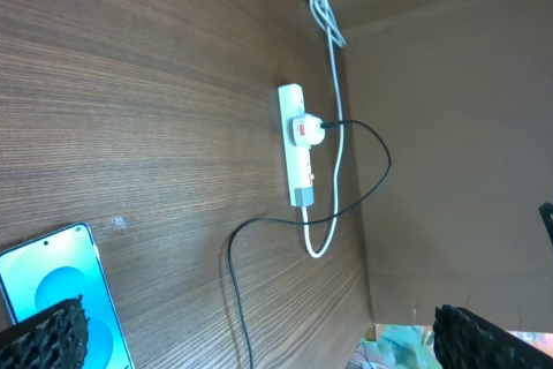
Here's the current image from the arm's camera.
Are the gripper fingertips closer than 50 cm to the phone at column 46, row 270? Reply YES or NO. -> YES
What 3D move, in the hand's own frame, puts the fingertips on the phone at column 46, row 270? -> 15.5 cm to the left / 9.2 cm down / 13.7 cm forward
